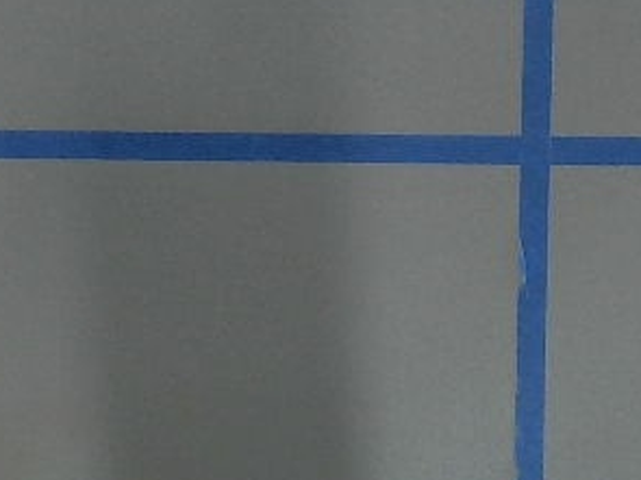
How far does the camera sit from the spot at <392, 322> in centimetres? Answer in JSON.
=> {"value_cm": 35}
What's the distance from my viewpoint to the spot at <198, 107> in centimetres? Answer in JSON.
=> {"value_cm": 35}
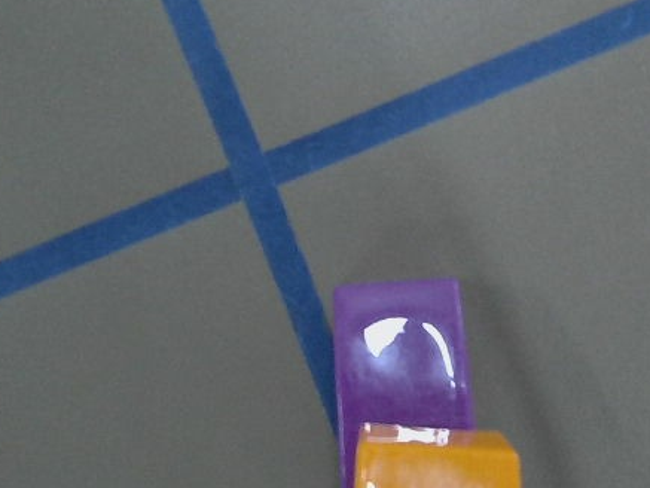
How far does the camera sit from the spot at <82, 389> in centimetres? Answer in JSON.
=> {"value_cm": 20}
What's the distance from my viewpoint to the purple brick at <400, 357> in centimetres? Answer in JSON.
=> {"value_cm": 16}
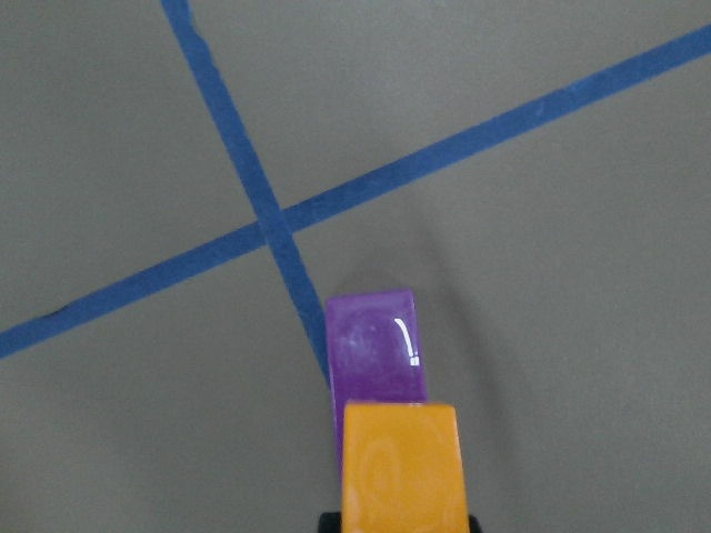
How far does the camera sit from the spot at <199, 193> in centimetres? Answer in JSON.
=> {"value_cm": 20}
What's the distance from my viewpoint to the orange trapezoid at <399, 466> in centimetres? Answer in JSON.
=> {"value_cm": 13}
